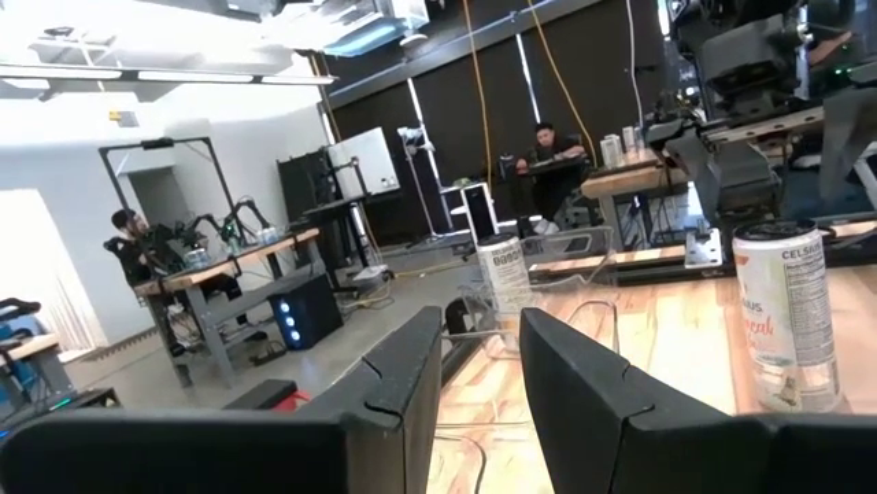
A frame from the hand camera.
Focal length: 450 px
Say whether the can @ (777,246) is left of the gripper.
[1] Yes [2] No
[2]
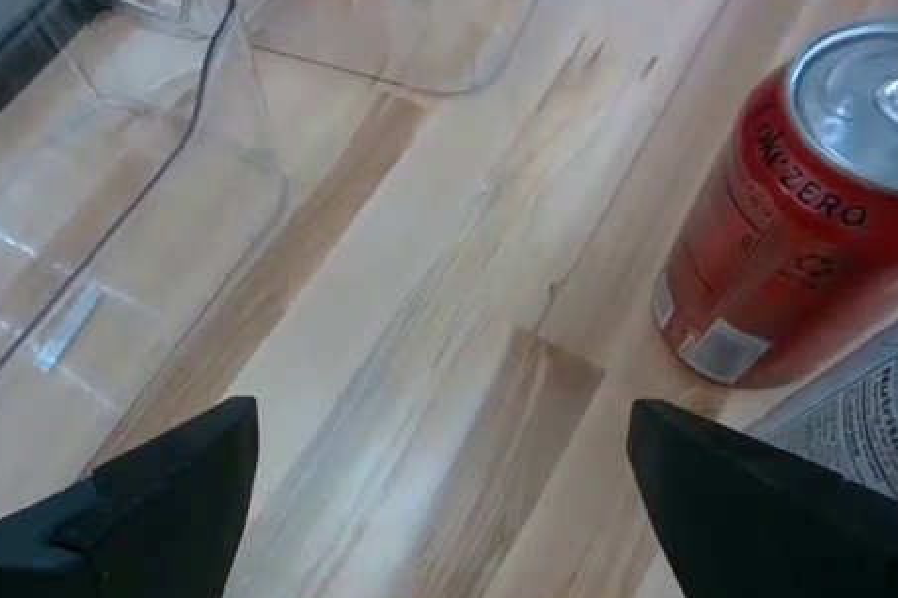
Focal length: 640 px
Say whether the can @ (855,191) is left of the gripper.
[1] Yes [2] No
[2]
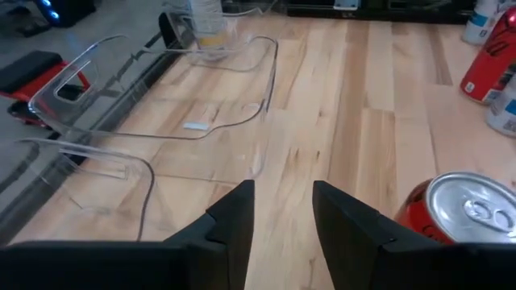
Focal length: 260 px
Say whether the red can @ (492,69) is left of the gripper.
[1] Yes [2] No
[2]
